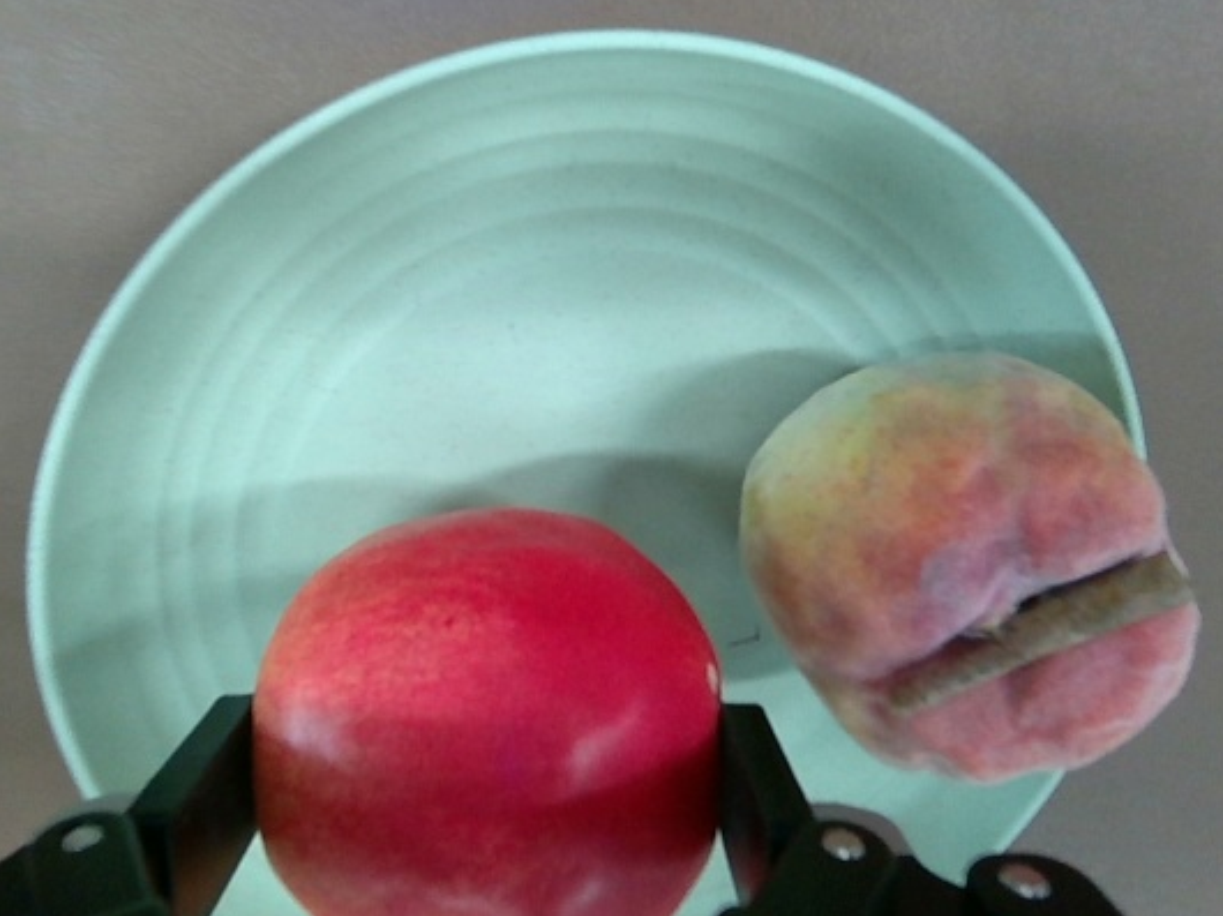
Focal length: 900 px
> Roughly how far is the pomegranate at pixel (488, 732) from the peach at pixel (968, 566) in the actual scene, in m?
0.080
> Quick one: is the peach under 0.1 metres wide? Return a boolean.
True
